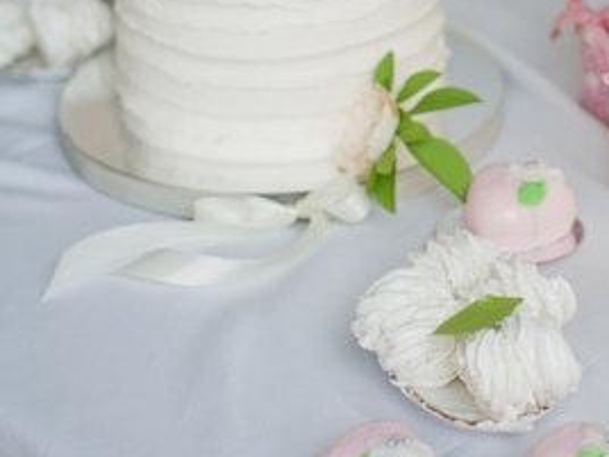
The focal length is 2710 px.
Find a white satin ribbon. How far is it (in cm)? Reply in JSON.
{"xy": [210, 230], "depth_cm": 156.4}
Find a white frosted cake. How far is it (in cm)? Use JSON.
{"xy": [271, 23], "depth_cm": 155.6}
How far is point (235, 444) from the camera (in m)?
1.394
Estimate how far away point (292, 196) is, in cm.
160.1
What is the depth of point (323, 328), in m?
1.492
